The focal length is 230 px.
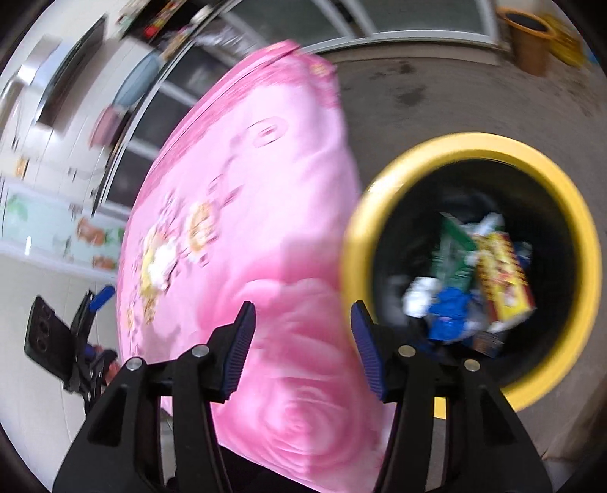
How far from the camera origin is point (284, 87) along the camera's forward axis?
0.34m

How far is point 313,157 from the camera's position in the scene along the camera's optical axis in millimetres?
270

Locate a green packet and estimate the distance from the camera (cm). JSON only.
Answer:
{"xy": [454, 250], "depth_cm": 27.0}

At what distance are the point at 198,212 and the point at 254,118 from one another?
0.18 metres

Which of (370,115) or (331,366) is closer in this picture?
(331,366)

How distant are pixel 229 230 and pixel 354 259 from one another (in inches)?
6.21

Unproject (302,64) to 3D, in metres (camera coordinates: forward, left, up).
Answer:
(0.439, 0.003, 0.440)

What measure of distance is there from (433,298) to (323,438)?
0.24 m

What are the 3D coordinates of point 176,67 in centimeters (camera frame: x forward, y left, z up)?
(109.1, 89.4, 125.6)

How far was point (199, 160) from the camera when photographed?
16.04 inches

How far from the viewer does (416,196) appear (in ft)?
0.78

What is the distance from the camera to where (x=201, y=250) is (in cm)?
31.6

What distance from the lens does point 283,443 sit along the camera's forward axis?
157 mm

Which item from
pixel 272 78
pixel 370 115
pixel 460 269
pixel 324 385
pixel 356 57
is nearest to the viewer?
pixel 324 385

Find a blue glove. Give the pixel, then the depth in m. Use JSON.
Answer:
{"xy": [448, 310], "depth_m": 0.272}

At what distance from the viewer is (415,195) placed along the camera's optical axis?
235mm

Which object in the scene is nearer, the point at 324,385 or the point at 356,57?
the point at 324,385

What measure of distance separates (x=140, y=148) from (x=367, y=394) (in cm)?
172.3

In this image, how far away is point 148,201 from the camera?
1.957 ft
